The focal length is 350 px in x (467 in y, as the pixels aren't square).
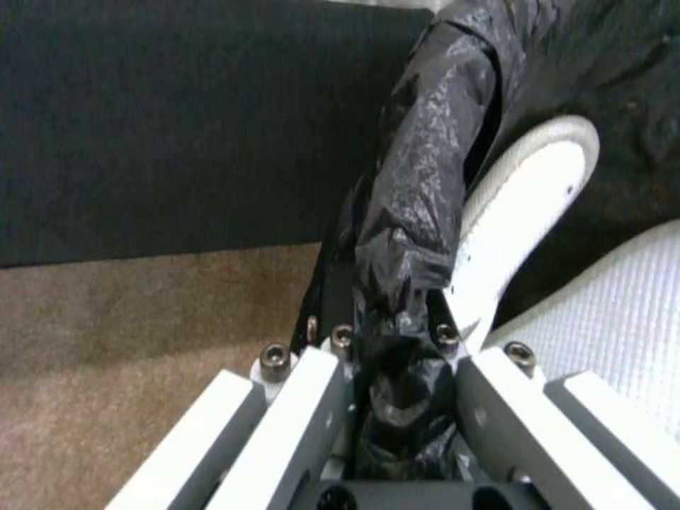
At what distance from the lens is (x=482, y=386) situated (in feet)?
0.27

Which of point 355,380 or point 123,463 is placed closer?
point 355,380

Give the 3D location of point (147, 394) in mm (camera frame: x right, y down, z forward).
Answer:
(-231, 129, 413)

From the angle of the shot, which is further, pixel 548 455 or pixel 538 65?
pixel 538 65

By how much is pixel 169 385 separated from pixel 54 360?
0.430ft

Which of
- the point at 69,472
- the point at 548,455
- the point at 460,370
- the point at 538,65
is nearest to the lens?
the point at 548,455

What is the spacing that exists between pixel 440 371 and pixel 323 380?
3.1 cm

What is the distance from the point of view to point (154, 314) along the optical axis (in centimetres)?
45.2

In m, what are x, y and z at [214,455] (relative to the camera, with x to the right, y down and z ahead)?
(-0.026, 0.031, 0.071)

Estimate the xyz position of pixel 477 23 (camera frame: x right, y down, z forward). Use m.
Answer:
(0.051, -0.064, 0.132)

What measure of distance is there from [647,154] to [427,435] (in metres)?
0.17

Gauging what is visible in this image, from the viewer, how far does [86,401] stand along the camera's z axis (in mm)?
395

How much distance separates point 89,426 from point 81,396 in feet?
0.10

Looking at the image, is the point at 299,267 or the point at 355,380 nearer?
the point at 355,380

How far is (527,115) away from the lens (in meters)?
0.16

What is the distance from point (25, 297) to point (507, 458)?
55.3 centimetres

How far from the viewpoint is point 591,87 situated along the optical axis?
6.31 inches

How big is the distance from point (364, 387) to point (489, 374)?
3.3 cm

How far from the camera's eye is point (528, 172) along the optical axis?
161 millimetres

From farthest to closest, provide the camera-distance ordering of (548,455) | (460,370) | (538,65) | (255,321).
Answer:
(255,321)
(538,65)
(460,370)
(548,455)

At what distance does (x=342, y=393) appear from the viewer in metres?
0.09

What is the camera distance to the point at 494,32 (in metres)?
0.14

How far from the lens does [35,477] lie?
0.36 m
